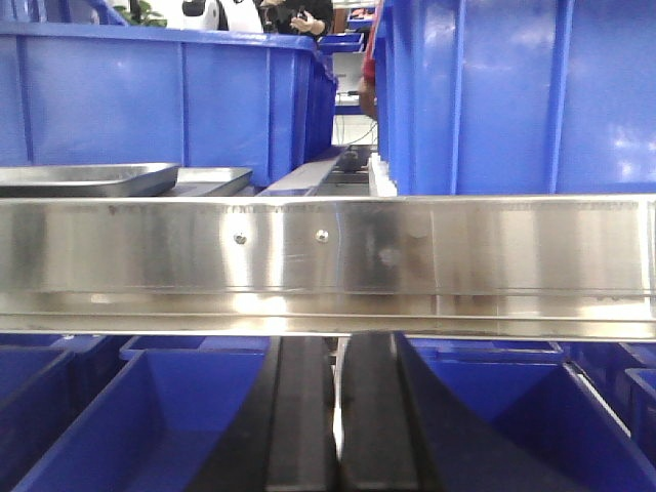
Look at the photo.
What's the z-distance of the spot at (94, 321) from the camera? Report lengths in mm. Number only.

359

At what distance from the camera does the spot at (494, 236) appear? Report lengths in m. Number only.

0.32

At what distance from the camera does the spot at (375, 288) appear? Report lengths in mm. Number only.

335

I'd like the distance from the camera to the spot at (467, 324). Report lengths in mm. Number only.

337

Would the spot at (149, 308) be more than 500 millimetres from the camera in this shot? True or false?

false

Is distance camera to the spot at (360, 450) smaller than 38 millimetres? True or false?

false

